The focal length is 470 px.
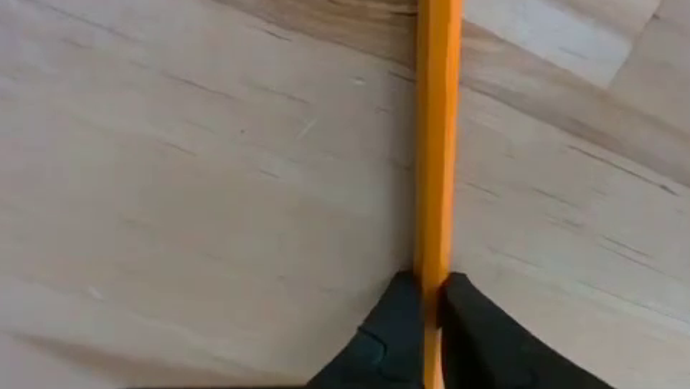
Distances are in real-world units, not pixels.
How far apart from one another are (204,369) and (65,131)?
0.058 metres

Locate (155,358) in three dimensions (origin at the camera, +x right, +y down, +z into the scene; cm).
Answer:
(-4.3, 3.7, 10.8)

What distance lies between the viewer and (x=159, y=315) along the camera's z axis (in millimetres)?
103

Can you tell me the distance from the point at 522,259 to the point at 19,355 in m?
0.113

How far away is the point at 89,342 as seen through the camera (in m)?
0.107

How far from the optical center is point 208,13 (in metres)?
0.079

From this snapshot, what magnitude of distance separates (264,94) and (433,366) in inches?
2.35

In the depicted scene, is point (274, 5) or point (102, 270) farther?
point (102, 270)

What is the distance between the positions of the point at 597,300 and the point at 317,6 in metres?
0.083

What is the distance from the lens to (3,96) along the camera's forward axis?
0.086 meters

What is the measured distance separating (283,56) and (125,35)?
1.01 inches

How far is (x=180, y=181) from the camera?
0.298ft

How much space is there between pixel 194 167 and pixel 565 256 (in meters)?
0.076

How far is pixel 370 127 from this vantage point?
0.277ft

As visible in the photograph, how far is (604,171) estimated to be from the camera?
8.5 cm

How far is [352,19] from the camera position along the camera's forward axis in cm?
7.8

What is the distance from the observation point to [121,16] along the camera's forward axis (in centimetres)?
8.0

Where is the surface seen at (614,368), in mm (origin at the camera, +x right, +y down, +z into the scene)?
(65, 42, 104)

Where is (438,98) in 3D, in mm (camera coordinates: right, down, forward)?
(16, -16, 79)
